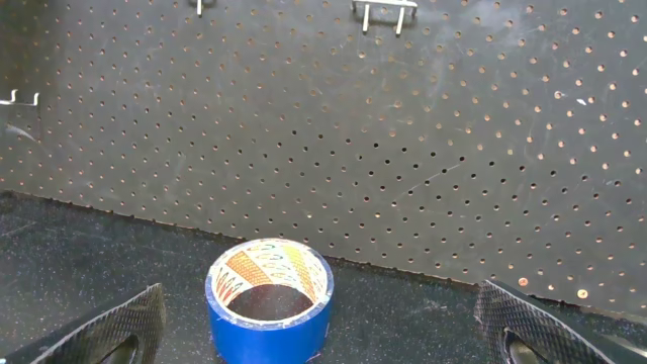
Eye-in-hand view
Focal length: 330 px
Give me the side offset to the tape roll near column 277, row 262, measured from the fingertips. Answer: 0.040 m to the left
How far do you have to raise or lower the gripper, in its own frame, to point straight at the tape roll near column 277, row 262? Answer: 0.115 m down
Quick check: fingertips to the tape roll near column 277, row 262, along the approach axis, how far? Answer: about 0.141 m
